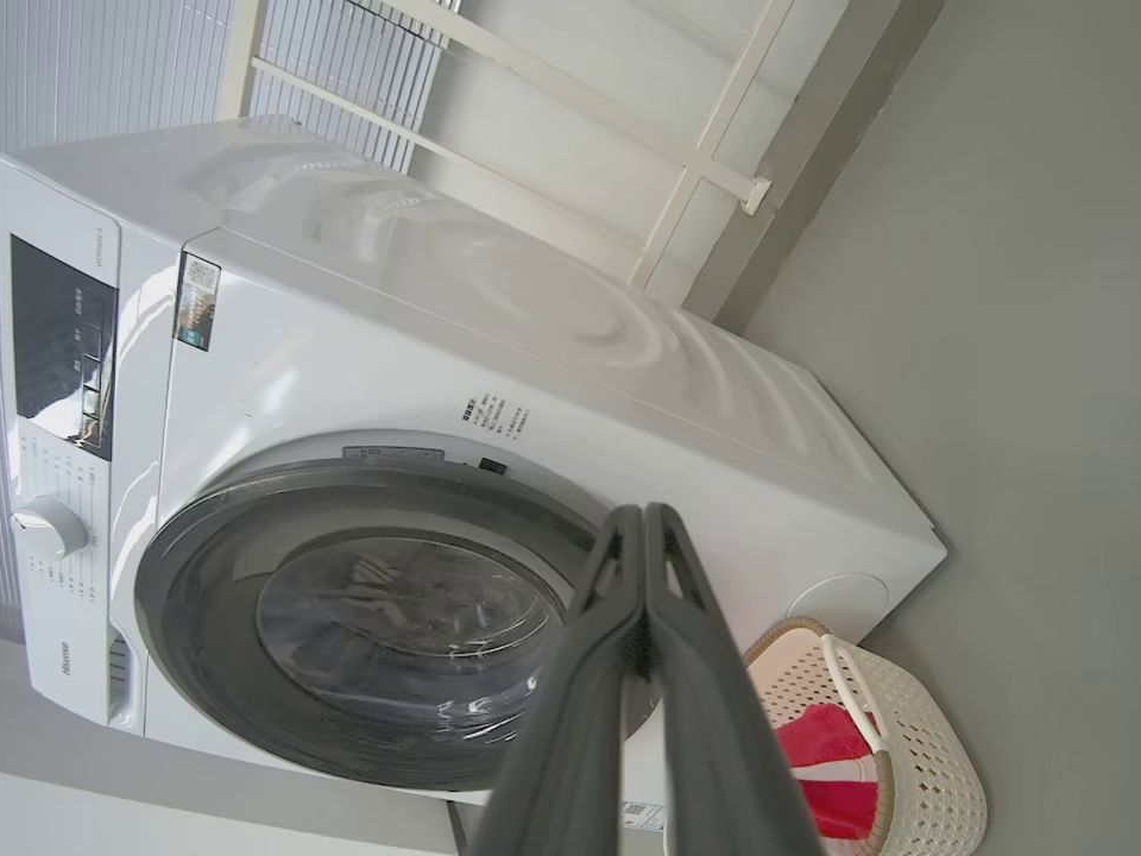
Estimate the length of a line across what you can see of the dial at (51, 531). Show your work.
Actual size ~ 5.5 cm
Edges: (26, 501), (70, 554)
Apparent size = sqrt((70 - 26)**2 + (554 - 501)**2) = 69 px
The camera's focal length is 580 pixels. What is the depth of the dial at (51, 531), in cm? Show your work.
Depth = focal length * actual size / apparent size = 580 * 5.5 / 69 = 46.2 cm
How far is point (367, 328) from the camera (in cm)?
41.8
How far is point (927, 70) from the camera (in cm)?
99.0
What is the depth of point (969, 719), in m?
0.523
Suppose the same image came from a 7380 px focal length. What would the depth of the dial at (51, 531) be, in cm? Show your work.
Depth = focal length * actual size / apparent size = 7380 * 5.5 / 69 = 588.3 cm
